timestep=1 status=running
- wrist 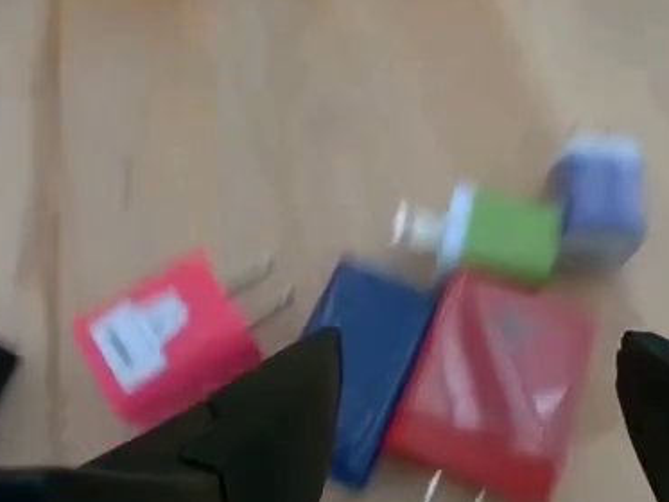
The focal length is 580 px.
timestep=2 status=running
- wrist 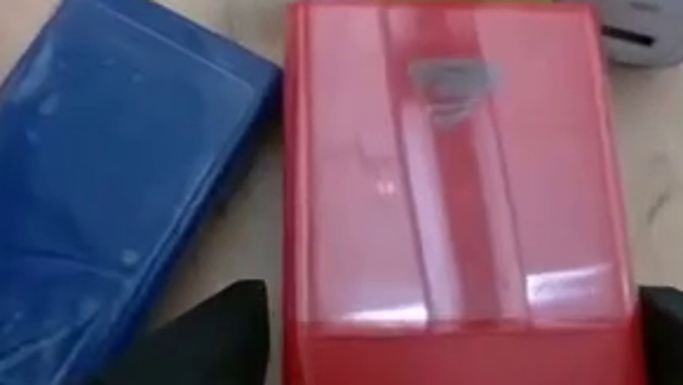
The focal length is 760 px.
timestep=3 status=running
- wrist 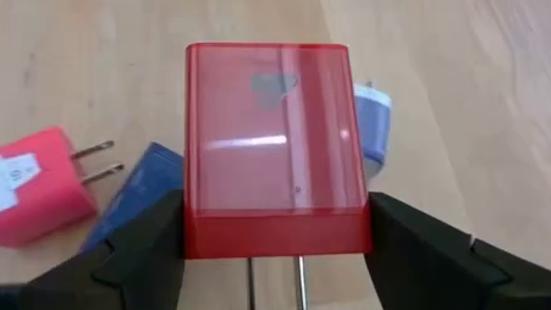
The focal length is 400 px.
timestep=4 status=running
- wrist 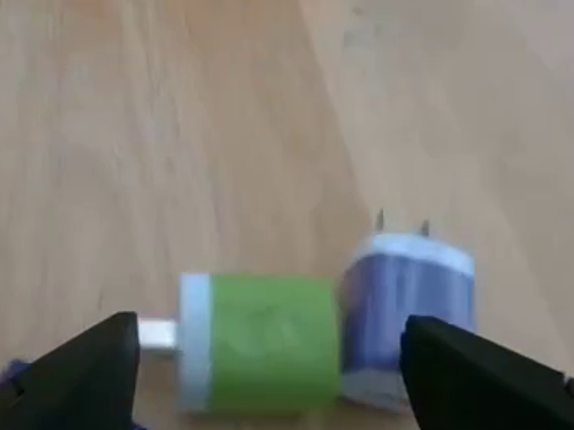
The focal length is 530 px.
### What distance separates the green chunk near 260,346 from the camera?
0.106 m.

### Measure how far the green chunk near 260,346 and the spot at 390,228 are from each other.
0.074 m.

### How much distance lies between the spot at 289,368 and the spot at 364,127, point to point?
0.105 m.

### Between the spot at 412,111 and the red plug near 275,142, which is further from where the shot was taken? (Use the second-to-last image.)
The spot at 412,111.

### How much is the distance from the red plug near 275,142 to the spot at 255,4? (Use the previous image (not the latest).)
0.157 m.

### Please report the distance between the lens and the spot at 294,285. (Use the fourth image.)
0.117 m.

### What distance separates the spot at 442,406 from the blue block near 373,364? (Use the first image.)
0.024 m.

